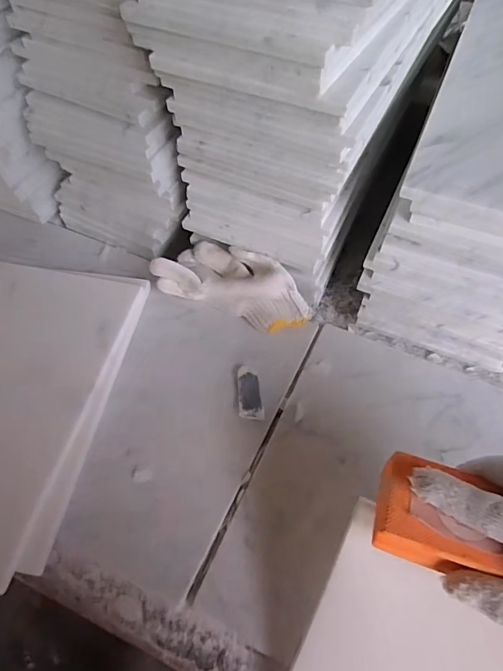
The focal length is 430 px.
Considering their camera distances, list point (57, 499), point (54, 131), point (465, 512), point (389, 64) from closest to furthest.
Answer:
1. point (465, 512)
2. point (389, 64)
3. point (57, 499)
4. point (54, 131)

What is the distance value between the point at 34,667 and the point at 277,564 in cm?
102.6

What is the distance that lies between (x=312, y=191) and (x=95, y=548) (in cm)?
36.0

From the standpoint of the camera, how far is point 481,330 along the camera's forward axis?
17.02 inches

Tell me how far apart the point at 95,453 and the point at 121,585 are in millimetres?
114

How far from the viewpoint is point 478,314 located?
1.321ft

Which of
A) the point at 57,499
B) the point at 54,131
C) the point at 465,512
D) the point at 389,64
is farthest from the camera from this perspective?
the point at 54,131

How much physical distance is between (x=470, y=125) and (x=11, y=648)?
1.339 m

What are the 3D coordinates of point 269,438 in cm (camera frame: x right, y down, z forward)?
(1.7, 9.9, 42.0)

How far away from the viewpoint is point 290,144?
0.339 metres

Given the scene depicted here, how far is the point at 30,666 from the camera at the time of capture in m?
1.014

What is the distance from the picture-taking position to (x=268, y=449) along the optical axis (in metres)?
0.413

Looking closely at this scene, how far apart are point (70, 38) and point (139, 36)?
117 mm

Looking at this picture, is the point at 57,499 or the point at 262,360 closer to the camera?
the point at 57,499

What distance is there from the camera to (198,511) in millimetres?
387

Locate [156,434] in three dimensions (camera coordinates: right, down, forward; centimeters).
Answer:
(-9.3, 9.7, 42.5)

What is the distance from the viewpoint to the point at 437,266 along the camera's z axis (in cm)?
38.0

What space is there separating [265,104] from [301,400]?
0.268 m

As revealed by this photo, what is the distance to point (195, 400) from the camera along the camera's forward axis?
439 millimetres

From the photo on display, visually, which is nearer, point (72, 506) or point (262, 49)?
point (262, 49)

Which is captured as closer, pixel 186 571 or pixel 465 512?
pixel 465 512

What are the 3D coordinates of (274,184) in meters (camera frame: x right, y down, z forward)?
(0.020, -0.135, 0.388)

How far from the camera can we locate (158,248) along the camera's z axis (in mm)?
528
